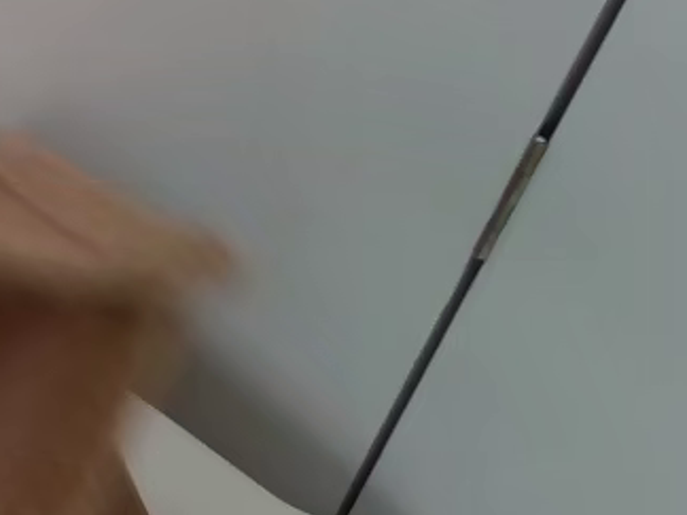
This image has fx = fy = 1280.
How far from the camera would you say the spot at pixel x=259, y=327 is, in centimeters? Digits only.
42.7
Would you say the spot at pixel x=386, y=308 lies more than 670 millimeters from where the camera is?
no
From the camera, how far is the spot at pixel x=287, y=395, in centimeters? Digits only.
43.4
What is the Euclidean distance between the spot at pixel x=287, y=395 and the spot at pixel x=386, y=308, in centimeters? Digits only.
6.0
